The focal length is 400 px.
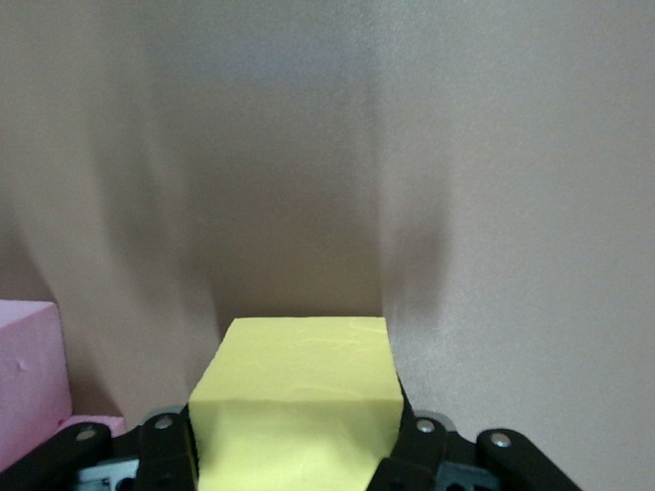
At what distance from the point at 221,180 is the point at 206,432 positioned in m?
0.096

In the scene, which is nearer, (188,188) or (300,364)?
(300,364)

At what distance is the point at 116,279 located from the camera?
17.6 cm

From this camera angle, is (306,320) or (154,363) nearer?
(306,320)

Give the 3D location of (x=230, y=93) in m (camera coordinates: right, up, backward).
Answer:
(-0.039, 0.062, -0.155)

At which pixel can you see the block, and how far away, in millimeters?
[296, 378], 120 millimeters

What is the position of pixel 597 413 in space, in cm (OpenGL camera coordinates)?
(11.7, -7.2, -17.3)

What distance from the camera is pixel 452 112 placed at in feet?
0.496

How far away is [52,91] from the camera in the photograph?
16.0 centimetres

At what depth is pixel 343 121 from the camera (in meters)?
0.155

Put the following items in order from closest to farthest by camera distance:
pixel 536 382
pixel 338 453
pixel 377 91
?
pixel 338 453 < pixel 377 91 < pixel 536 382

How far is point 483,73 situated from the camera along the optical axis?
14.7 cm

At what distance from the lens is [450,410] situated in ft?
0.584

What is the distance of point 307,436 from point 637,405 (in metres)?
0.153

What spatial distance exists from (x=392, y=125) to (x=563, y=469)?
172mm

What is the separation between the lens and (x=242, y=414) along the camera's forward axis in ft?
0.360

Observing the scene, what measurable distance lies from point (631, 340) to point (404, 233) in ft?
0.348

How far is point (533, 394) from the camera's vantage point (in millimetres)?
174
